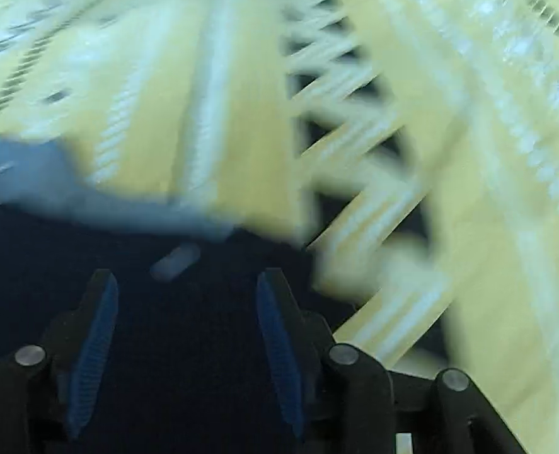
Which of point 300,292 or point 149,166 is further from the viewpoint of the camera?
point 149,166

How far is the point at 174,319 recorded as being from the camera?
201 mm

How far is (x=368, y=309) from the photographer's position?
0.214 meters

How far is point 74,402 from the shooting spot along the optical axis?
63 millimetres

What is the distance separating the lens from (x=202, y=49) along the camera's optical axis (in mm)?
417

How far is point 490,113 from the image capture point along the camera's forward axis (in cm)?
31.2

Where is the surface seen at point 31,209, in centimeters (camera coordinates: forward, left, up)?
(25.7, 19.1, 1.1)

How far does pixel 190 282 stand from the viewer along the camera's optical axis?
21.7 cm

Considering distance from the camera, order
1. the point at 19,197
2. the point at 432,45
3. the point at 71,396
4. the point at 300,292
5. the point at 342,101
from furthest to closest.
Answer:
the point at 432,45 > the point at 342,101 > the point at 19,197 > the point at 300,292 > the point at 71,396

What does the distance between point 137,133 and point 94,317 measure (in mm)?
281

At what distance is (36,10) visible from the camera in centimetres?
62.0

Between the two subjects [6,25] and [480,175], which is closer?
[480,175]

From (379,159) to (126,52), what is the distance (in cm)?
34.8

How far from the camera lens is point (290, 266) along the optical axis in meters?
0.232

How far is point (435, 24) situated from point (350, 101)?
0.717 ft

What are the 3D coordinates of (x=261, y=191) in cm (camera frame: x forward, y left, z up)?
(27.6, 1.3, 2.5)

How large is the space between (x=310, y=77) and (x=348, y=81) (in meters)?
0.038

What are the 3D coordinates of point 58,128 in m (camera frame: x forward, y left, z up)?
(0.339, 0.222, 0.100)

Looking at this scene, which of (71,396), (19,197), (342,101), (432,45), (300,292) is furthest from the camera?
(432,45)

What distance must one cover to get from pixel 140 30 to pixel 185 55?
0.415ft

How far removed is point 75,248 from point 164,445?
0.145 m

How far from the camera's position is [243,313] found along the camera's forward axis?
0.674 feet

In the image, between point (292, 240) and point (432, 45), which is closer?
point (292, 240)
